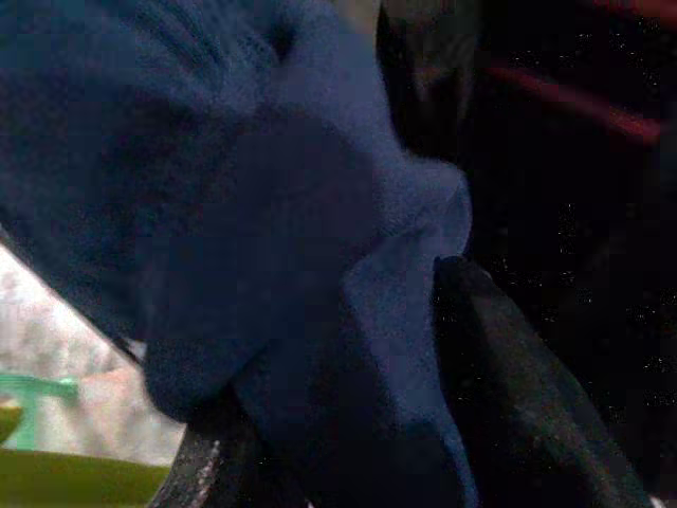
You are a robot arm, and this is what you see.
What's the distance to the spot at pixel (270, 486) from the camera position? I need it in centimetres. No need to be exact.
6 centimeters
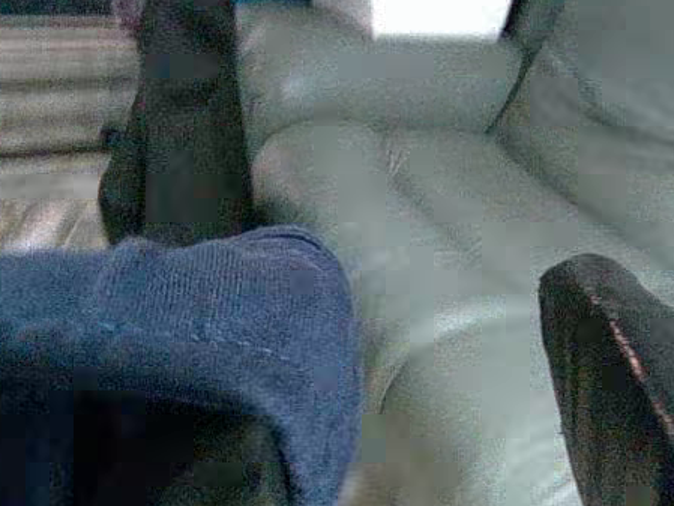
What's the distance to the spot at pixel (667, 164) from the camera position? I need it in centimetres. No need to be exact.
93 centimeters
